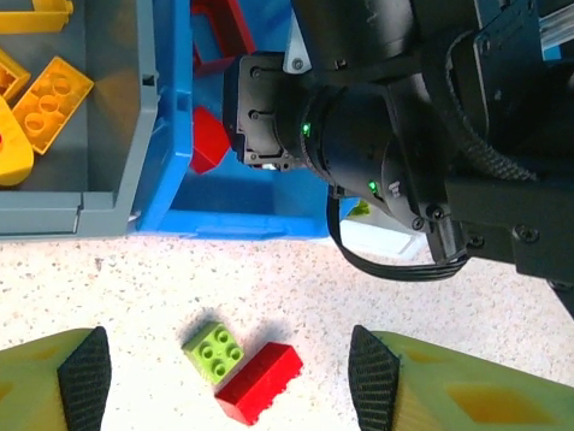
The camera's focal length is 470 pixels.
In the picture, is moving to the blue bin near (166, 110) from the centre a move away from or towards the left edge?
towards
If I poke the blue bin near (166, 110) on its left side, will it slide toward the centre of the photo?
yes
